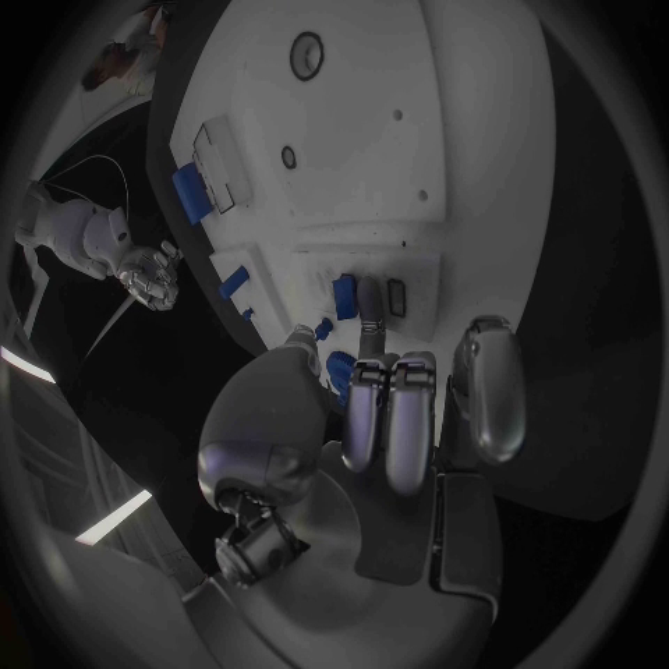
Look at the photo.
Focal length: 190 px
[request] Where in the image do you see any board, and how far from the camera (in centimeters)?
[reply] (x=361, y=126), 6.7 centimeters
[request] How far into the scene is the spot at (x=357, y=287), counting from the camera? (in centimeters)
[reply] 12.3 centimeters
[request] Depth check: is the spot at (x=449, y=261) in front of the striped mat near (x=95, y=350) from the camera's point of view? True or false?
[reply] This image doesn't seem to have a striped mat in it.
